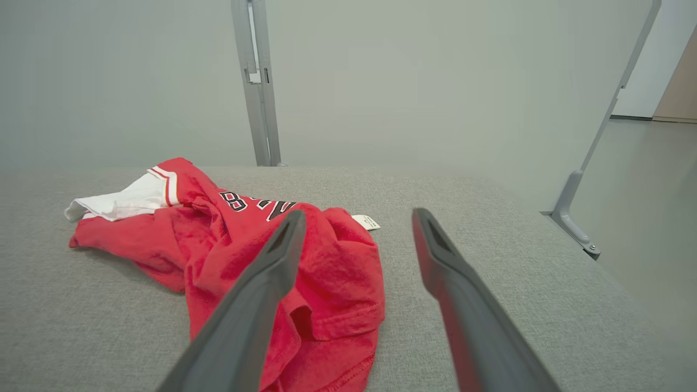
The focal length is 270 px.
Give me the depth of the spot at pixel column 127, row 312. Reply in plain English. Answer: It's about 0.214 metres away.
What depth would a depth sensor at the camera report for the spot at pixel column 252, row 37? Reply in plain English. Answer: Its depth is about 0.633 metres.
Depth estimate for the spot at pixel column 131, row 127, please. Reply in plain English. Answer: 0.714 metres or so.
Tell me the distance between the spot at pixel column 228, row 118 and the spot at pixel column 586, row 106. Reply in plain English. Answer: 1.021 metres or so.
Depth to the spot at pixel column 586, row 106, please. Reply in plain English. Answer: 0.748 metres, roughly.
